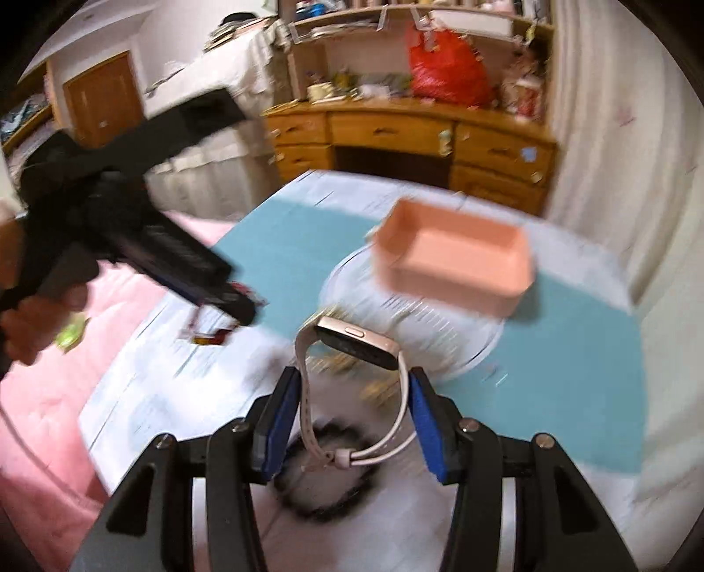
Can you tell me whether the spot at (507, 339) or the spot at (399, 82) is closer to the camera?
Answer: spot at (507, 339)
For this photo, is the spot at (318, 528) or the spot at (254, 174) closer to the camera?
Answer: spot at (318, 528)
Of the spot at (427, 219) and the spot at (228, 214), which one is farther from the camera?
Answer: spot at (228, 214)
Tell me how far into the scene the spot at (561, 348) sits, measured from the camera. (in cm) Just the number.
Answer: 22.1
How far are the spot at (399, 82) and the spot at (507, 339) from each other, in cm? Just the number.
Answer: 141.3
